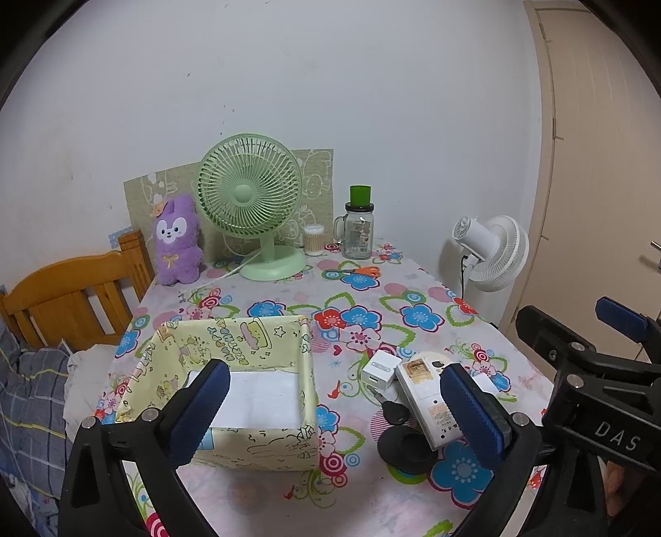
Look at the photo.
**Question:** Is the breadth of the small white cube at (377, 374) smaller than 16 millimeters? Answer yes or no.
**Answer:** No

